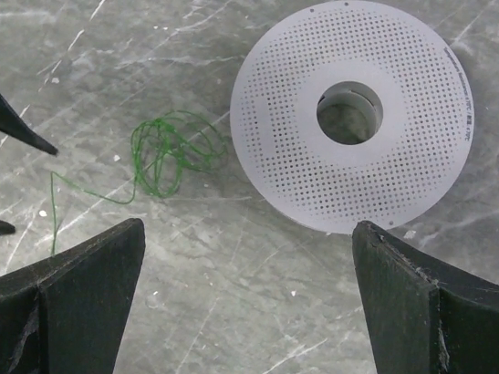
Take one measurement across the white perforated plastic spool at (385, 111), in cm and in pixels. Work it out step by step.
Physical size ≈ 19.8 cm
Edge pixels: (231, 131), (471, 101)
Size in pixels = √((471 - 231)² + (131 - 101)²) = 242 px
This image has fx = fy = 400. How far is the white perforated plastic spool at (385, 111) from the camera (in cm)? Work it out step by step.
Distance = focal length × physical size / size in pixels = 400 × 19.8 / 242 = 32.7 cm
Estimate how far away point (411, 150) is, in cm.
32.0
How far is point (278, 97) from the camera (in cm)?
33.3
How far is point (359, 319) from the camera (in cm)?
36.9
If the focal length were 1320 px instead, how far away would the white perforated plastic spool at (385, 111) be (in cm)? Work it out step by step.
Distance = focal length × physical size / size in pixels = 1320 × 19.8 / 242 = 108.0 cm
